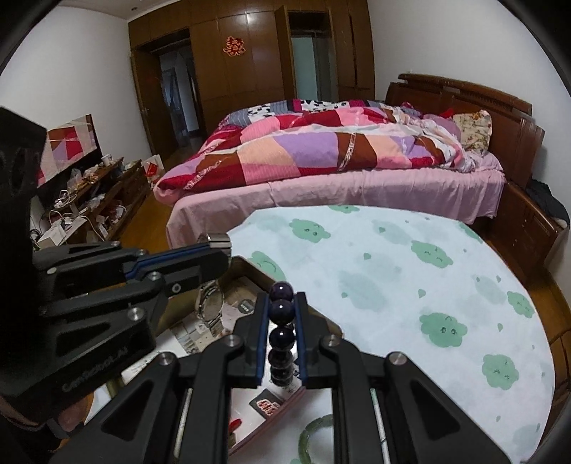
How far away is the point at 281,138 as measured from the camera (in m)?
0.833

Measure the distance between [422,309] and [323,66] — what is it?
3823mm

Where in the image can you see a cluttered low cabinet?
(89, 199)

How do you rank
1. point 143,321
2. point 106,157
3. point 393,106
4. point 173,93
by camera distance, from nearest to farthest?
point 143,321, point 106,157, point 393,106, point 173,93

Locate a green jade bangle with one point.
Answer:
(314,439)

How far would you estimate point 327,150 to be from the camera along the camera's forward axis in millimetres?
802

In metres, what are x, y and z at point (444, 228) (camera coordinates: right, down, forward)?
(0.281, -0.026, 0.294)

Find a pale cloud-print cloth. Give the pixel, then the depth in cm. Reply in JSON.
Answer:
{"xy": [410, 285], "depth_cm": 23.5}

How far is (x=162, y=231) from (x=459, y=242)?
1687 millimetres

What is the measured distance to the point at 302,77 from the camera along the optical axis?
2.983 metres

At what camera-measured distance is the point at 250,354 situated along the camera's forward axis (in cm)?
7.5

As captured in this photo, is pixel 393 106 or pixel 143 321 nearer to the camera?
pixel 143 321

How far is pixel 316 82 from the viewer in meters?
3.072

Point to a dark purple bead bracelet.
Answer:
(281, 336)

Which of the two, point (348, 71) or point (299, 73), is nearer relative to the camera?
point (348, 71)

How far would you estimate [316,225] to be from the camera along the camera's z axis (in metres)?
0.338

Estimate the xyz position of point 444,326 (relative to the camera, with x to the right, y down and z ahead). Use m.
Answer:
(0.190, 0.095, 0.183)

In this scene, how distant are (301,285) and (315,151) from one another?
687mm

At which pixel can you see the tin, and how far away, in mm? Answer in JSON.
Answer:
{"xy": [249, 268], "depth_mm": 240}

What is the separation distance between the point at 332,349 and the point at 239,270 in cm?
19.3

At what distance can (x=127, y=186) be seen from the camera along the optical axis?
5.388 ft

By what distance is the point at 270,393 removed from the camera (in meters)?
0.165
